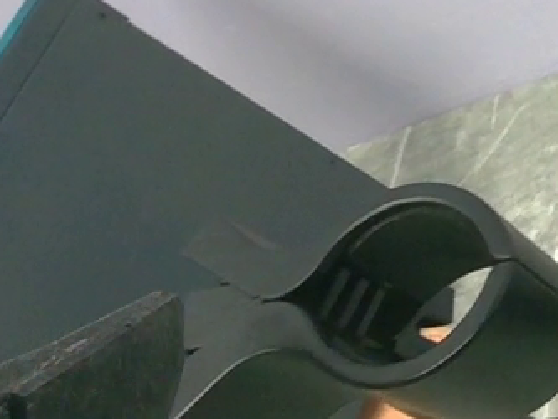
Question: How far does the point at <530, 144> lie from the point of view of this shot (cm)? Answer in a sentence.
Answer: In camera coordinates, the point at <530, 144> has a depth of 51.8 cm.

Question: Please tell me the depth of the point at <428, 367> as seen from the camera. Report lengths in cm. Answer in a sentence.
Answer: Seen from the camera, the point at <428, 367> lies at a depth of 14.3 cm.

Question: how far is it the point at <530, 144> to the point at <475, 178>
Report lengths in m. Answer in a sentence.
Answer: From the point at <530, 144> to the point at <475, 178> it is 0.049 m.

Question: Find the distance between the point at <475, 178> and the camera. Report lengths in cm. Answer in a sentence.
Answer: The camera is separated from the point at <475, 178> by 53.8 cm.

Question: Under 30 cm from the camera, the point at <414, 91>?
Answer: No.

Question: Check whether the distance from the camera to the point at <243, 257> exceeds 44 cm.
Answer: No.

